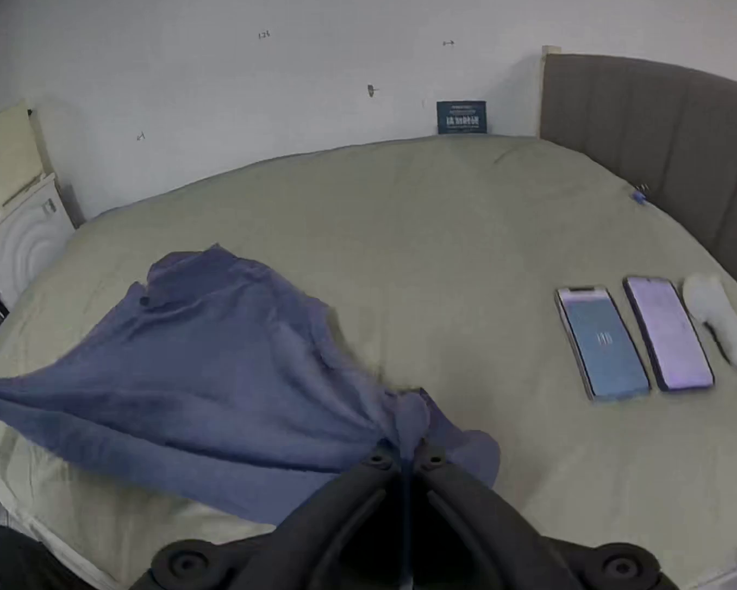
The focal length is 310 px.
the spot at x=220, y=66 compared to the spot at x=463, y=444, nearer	the spot at x=463, y=444
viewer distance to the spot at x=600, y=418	0.191 metres
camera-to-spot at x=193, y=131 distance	0.981 metres
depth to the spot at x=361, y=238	0.447 metres
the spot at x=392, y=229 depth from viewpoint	0.452 metres
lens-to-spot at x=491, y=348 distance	0.270 metres
